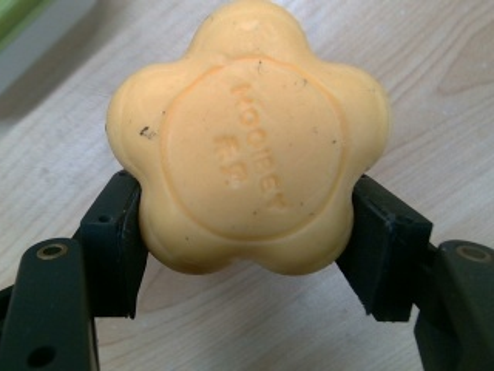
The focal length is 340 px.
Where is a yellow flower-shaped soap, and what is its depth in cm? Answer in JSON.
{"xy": [247, 127], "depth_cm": 5.8}
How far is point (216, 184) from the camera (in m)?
0.060
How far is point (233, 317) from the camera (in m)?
0.141
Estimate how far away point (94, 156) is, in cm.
13.8
